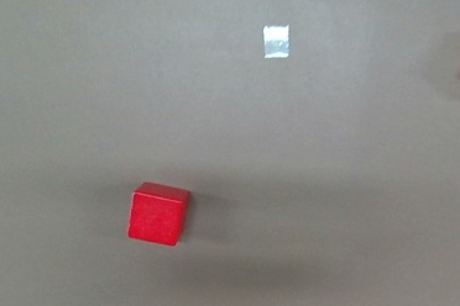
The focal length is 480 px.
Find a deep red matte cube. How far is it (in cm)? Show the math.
Position in the image: (157, 210)
Opposite edges: (131, 208), (183, 218)
Span in the image = sqrt((183 - 131)**2 + (218 - 208)**2) = 53 px
Real span ~ 5.2 cm
Distance from the camera = focal length * real span / span in the image = 480 * 5.2 / 53 = 47.1 cm
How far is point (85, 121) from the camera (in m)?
0.491
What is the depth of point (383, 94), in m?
0.496
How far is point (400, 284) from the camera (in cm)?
55.7
